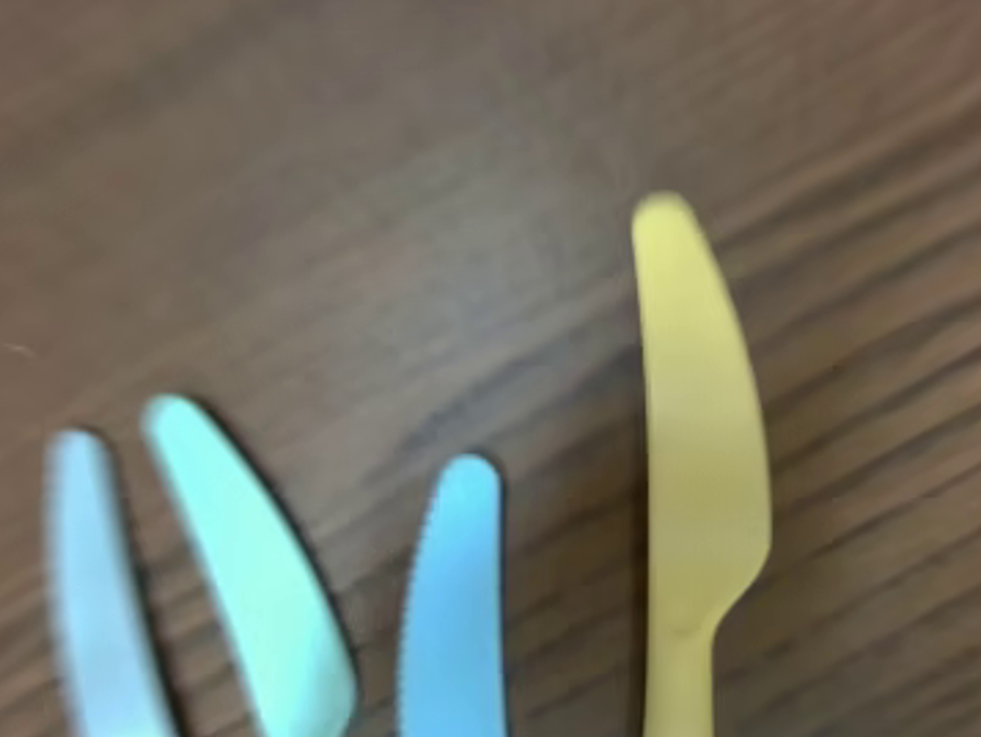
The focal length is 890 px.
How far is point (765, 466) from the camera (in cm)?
17.2
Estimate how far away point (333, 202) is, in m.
0.179
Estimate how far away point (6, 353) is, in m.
0.188
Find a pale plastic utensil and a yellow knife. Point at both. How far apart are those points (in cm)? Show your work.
Pale plastic utensil: at (454, 661), depth ≈ 18.1 cm
Yellow knife: at (710, 518), depth ≈ 17.4 cm
Offset in the image plane ≈ 5.8 cm
Depth offset = 18.1 − 17.4 = 0.7 cm
Distance = √(offset in the image plane² + depth offset²) = √(5.8² + 0.7²) = 5.8 cm
